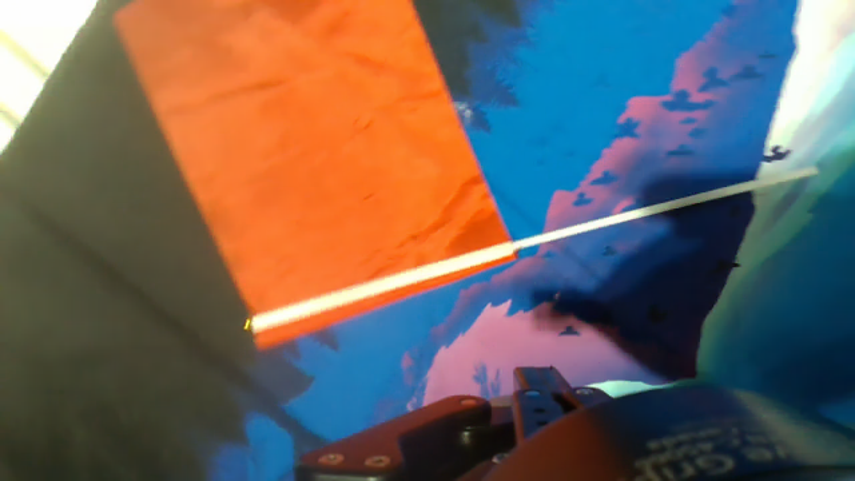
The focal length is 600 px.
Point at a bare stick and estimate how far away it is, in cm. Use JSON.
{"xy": [656, 211], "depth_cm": 40.4}
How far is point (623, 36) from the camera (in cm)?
39.1
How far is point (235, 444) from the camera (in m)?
0.47
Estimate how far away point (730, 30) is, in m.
0.38
